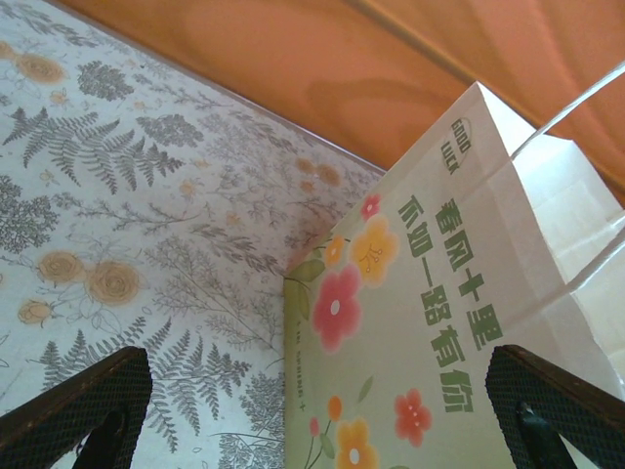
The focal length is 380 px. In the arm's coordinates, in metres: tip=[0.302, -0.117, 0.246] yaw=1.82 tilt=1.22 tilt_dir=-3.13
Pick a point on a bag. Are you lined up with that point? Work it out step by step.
Bag: at (430, 322)
Spot straight below the gripper: below the picture
Error right in the picture ≈ 0.107 m
Error up in the picture ≈ 0.061 m
Picture right, in the arm's axes = (cos(yaw), sin(yaw)) = (cos(1.82), sin(1.82)) = (-0.247, 0.969)
Picture up, in the arm's axes = (-sin(yaw), cos(yaw)) = (-0.969, -0.247)
Move = error right * picture right + error up * picture up = 0.107 * (-0.247, 0.969) + 0.061 * (-0.969, -0.247) = (-0.086, 0.089) m
Goal = tip + move = (0.302, -0.117) + (-0.086, 0.089) = (0.216, -0.028) m
Distance to move = sqrt((-0.086)^2 + 0.089^2) = 0.124 m
Lined up (within 0.02 m)? 0.124 >= 0.02, so no
